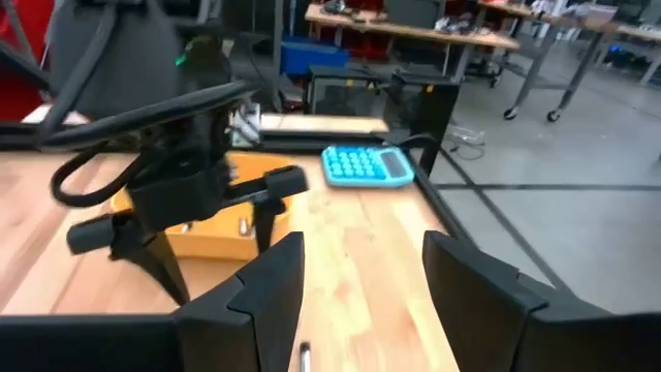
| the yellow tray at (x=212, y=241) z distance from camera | 0.390 m |
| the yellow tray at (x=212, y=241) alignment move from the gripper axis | 0.150 m left, then 0.140 m down |
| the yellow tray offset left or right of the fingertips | 0.150 m left |
